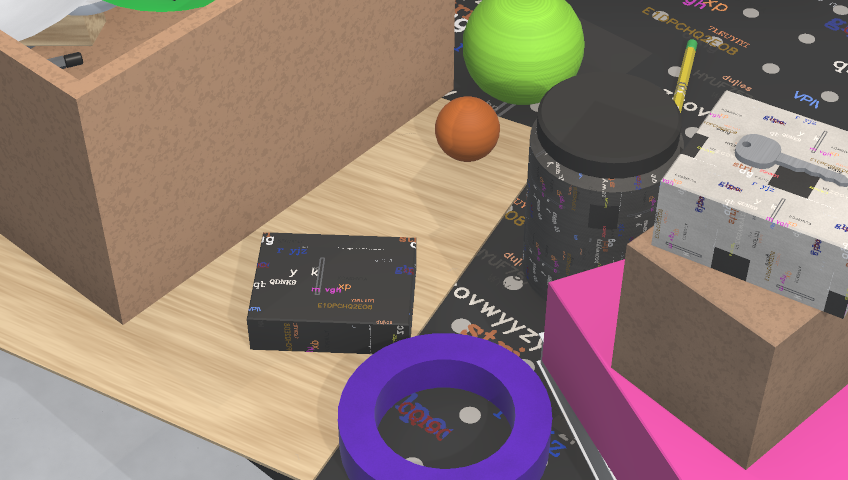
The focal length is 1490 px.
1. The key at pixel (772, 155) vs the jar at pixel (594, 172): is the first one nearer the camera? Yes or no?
Yes.
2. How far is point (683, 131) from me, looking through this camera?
That's 101.6 centimeters.
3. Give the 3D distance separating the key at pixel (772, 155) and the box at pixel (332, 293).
Straight line: 29.8 centimeters.
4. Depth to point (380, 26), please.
Depth: 94.2 centimeters.
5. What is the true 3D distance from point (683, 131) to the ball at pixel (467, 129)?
I'd say 15.9 centimeters.
